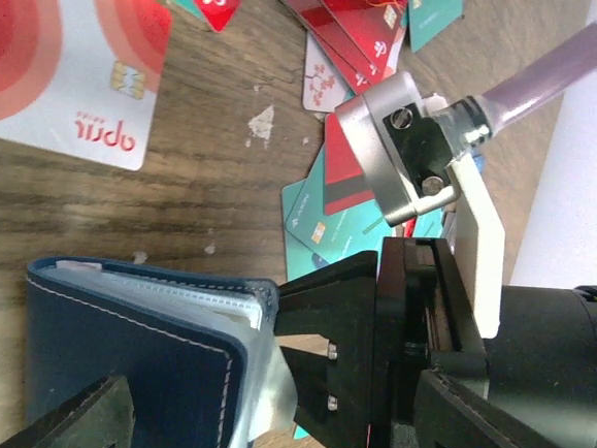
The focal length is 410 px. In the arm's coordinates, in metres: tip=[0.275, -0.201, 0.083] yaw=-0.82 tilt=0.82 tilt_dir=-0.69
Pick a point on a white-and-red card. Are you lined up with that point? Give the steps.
White-and-red card: pixel (222, 16)
Spot straight below the gripper: (117, 300)
Gap right in the picture ≈ 0.053 m
Gap up in the picture ≈ 0.097 m
Picture right, in the arm's axes = (cos(yaw), sin(yaw)) = (cos(-0.82), sin(-0.82)) = (0.682, -0.731)
Picture up, in the arm's axes = (-sin(yaw), cos(yaw)) = (0.731, 0.682)
Move = gap right × picture right + gap up × picture up = 0.053 × (0.682, -0.731) + 0.097 × (0.731, 0.682) = (0.107, 0.027) m
Goal = tip + move = (0.275, -0.201) + (0.107, 0.027) = (0.382, -0.174) m
Distance to move = √(0.107² + 0.027²) = 0.110 m
Lined up (within 0.02 m)? 0.110 ≥ 0.02, so no
